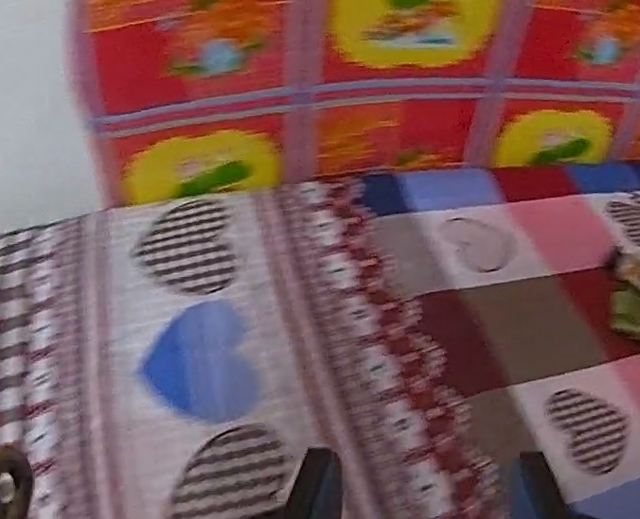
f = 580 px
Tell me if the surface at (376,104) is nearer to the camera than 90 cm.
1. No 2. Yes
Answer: 2
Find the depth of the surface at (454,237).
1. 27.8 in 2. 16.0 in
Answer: 2
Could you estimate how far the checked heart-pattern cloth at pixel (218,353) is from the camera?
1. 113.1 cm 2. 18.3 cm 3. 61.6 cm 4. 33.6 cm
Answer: 4
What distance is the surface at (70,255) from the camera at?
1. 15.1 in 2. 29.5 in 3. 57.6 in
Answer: 1
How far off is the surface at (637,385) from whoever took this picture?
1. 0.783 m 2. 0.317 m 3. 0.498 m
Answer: 2
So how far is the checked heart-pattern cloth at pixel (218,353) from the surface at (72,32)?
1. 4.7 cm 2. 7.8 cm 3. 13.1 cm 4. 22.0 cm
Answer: 4
